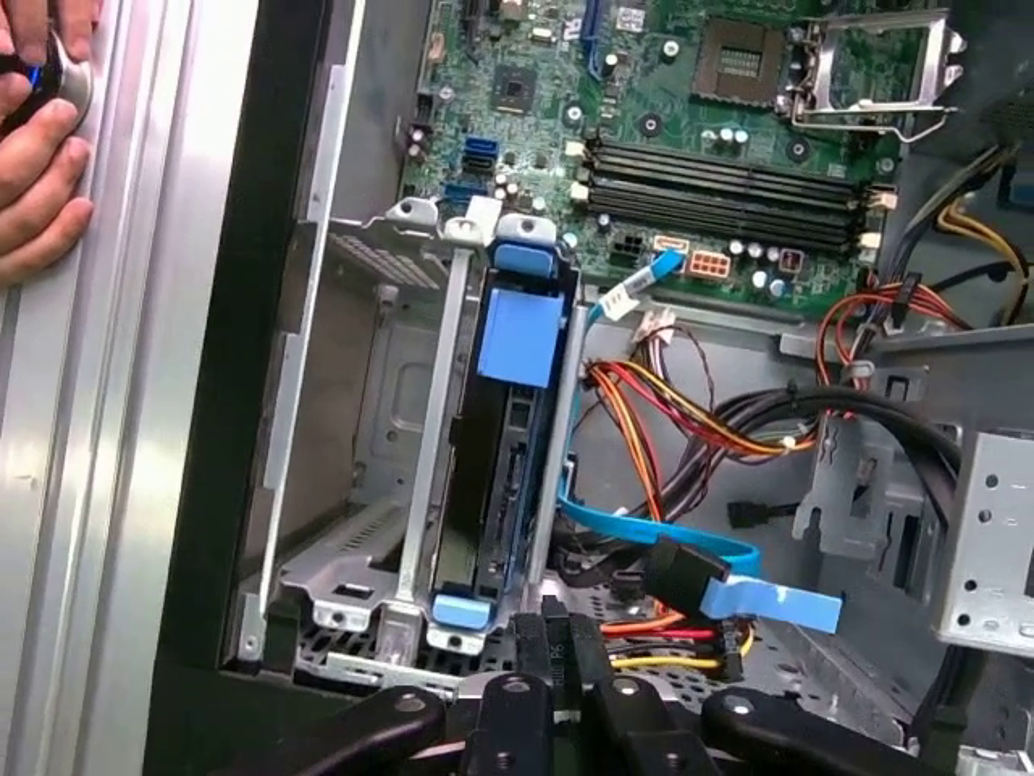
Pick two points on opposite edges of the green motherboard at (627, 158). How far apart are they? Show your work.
True size ≈ 24.4 cm
Edge pixels: (407, 158), (897, 158)
Size in pixels = 897 - 407 = 490 px
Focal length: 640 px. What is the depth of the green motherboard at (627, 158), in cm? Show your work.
Depth = focal length · true size / size in pixels = 640 · 24.4 / 490 = 31.9 cm
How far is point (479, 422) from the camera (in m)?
0.192
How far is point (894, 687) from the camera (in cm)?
24.5
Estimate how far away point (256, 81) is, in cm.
17.1
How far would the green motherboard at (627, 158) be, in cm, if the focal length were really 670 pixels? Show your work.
Depth = focal length · true size / size in pixels = 670 · 24.4 / 490 = 33.4 cm
